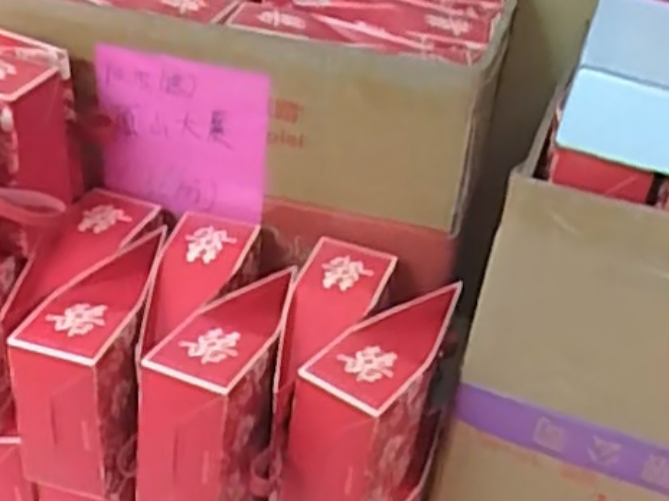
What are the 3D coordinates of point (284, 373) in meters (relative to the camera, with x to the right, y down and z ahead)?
(-0.035, 0.087, 0.649)

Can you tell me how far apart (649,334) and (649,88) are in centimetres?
17.3

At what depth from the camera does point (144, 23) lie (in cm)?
72.7

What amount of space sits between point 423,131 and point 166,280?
0.240m

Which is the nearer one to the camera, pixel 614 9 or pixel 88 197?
pixel 614 9

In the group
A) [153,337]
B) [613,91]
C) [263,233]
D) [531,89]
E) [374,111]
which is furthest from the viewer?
[531,89]

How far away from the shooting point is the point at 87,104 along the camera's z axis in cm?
79.1

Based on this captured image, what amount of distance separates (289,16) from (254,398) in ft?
1.121

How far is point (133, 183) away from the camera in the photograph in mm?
831

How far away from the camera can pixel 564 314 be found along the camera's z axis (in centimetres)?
65.1

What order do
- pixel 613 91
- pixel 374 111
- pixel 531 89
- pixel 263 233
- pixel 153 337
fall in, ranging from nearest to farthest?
pixel 613 91
pixel 153 337
pixel 374 111
pixel 263 233
pixel 531 89

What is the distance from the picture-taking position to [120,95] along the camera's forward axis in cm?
77.0

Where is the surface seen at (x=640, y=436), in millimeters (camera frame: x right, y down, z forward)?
(232, 141, 690)

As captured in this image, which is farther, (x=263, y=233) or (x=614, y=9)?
(x=263, y=233)

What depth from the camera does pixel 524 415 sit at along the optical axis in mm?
714

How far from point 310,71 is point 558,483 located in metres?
0.385

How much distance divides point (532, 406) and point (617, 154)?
20.8 cm

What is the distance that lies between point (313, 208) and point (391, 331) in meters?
0.149

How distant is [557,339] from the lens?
66.4 centimetres

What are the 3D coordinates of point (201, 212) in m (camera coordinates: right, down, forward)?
(-0.117, -0.034, 0.806)

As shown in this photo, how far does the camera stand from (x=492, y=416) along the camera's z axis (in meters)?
0.726

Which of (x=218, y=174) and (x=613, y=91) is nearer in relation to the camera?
(x=613, y=91)

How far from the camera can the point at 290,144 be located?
0.764 metres
